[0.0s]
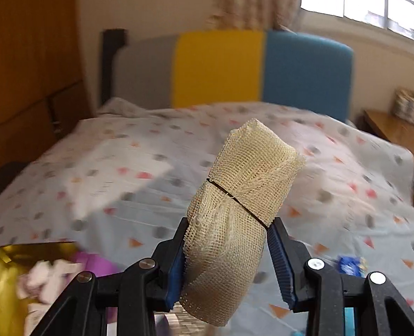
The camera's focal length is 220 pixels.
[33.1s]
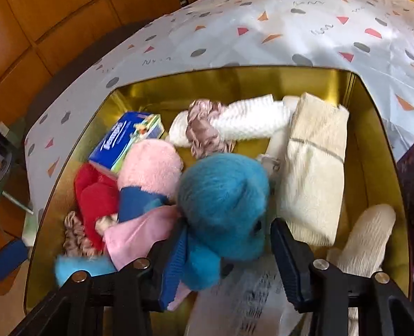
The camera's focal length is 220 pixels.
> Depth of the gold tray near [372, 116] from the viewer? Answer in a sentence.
The camera is separated from the gold tray near [372, 116] by 12.7 cm.
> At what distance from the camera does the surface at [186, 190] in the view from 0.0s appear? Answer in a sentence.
The distance between the lens and the surface at [186, 190] in the view from 0.0s is 52.0 cm.
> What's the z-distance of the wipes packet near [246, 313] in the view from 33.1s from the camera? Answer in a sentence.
Relative to the camera, the wipes packet near [246, 313] in the view from 33.1s sits at a depth of 10.1 cm.
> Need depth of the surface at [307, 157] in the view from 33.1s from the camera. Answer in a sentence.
The estimated depth of the surface at [307, 157] in the view from 33.1s from the camera is 11.9 cm.
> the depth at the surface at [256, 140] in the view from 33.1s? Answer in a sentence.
Looking through the camera, the surface at [256, 140] in the view from 33.1s is about 17.3 cm away.
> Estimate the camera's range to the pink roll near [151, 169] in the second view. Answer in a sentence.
The distance from the camera to the pink roll near [151, 169] in the second view is 16.7 cm.
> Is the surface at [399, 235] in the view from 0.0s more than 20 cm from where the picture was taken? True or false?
True
